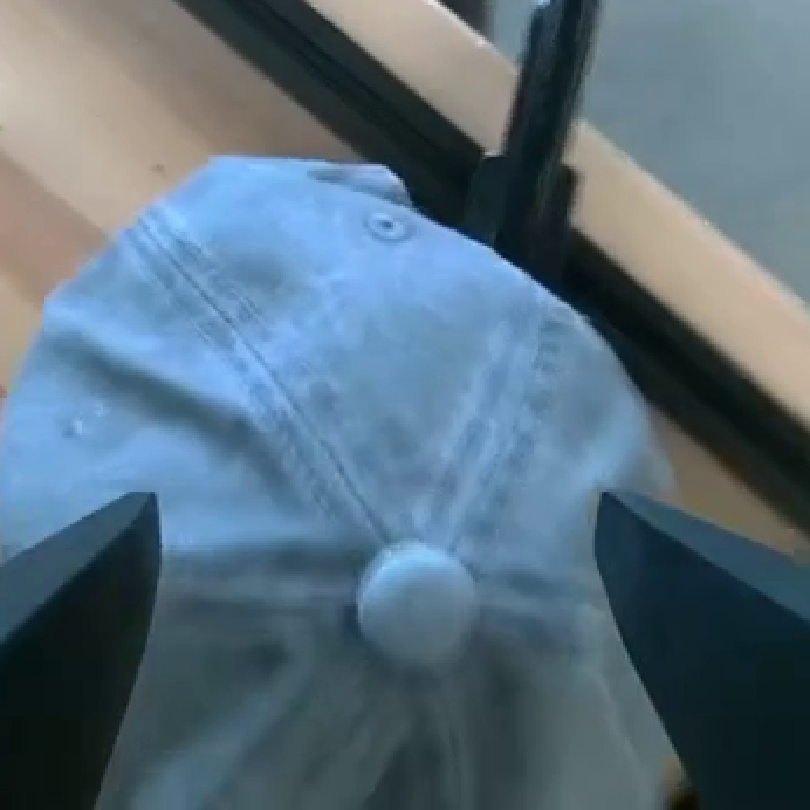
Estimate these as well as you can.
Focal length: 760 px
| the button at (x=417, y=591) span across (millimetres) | 18 |
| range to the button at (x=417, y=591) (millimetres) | 108 |
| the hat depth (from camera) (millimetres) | 124 |
